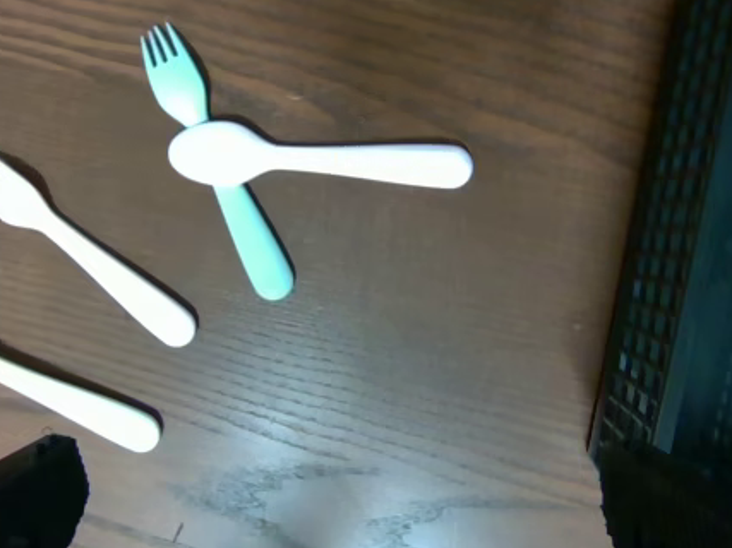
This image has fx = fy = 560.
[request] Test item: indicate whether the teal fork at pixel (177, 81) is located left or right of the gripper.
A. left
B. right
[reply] A.
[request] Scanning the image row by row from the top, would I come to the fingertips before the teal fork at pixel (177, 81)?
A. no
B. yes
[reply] A.
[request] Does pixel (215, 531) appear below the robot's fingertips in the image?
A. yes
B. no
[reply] A.
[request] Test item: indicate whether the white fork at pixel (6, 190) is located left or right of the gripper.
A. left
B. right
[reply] A.
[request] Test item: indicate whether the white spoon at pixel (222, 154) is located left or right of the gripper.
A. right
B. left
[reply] B.
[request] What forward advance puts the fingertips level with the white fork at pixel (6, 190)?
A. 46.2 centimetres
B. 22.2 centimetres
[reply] B.
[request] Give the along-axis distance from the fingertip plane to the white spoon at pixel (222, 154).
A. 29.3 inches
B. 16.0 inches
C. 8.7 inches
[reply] C.
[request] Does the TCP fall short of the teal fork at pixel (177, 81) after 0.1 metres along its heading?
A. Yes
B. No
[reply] A.
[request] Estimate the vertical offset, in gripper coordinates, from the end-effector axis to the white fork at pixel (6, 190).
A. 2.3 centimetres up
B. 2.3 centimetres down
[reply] B.
